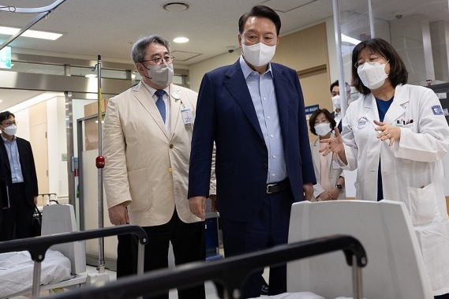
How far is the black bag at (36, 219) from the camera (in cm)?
553.9
